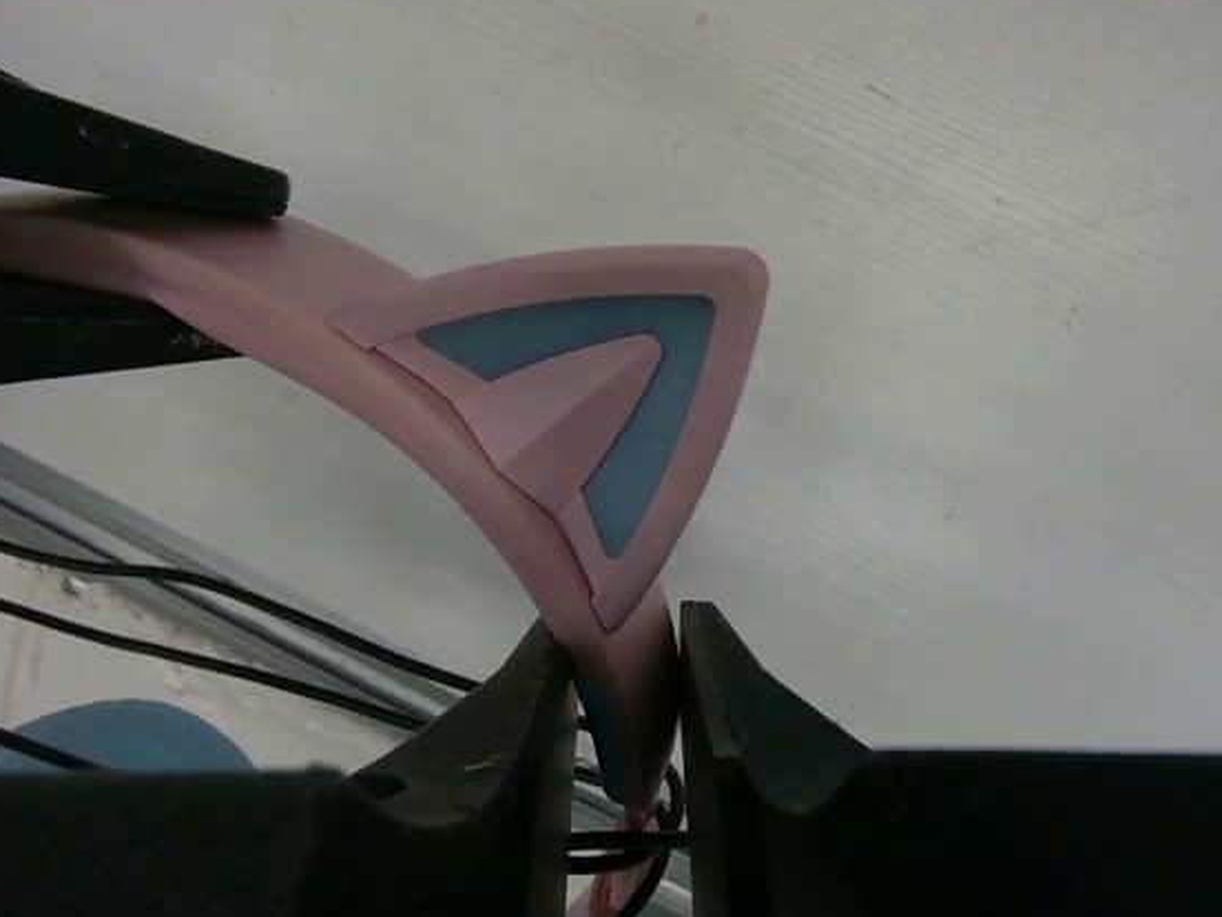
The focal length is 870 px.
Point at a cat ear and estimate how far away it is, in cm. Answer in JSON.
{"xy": [592, 366], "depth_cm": 10.1}
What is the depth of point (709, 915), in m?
0.093
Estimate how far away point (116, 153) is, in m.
0.097
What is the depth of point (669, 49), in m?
0.285
